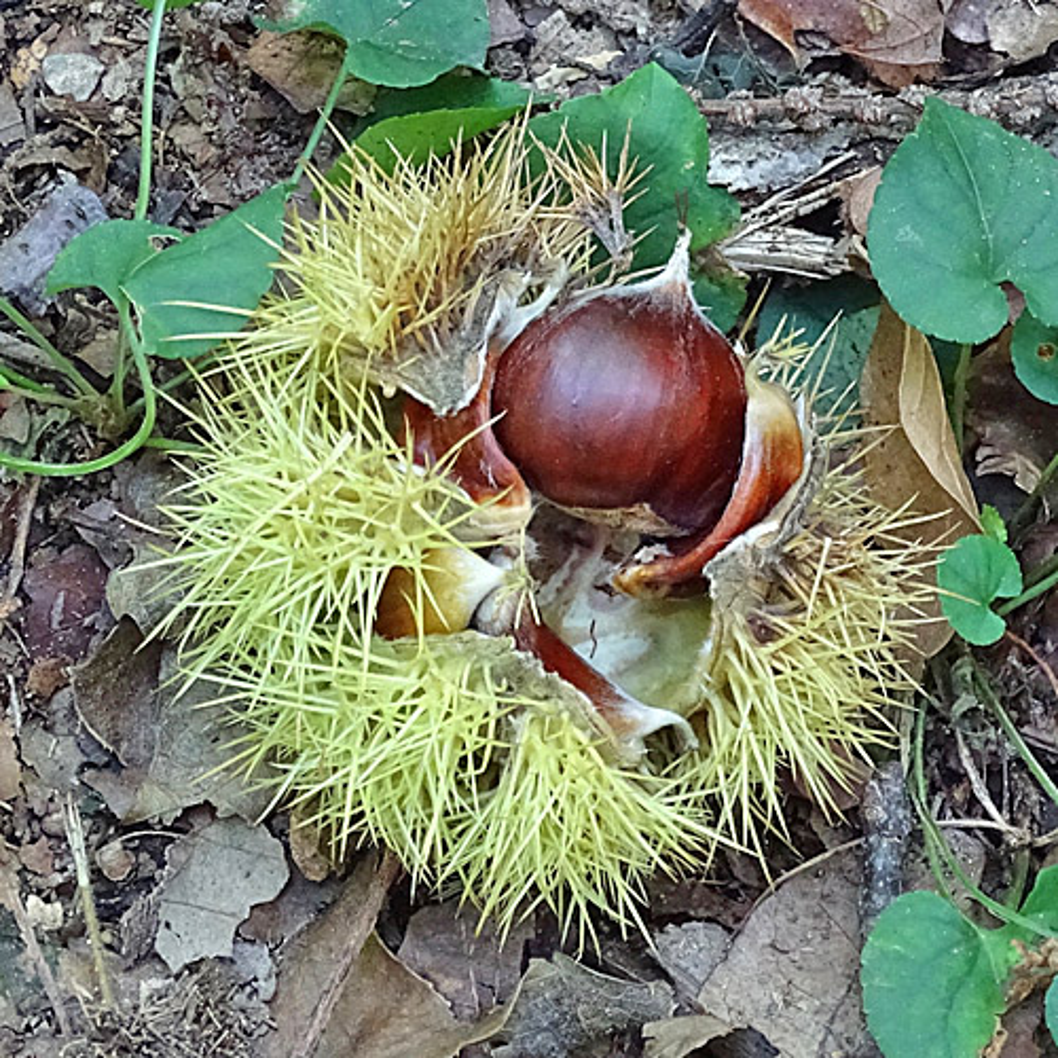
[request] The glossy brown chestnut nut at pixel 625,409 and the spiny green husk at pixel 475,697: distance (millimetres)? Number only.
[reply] 35
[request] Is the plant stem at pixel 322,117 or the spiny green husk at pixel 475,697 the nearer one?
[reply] spiny green husk
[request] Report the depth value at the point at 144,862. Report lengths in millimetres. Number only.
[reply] 248
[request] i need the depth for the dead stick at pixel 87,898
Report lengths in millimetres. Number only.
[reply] 245
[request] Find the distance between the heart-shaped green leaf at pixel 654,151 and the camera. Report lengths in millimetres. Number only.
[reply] 254
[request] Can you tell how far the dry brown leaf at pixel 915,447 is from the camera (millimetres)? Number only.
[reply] 244
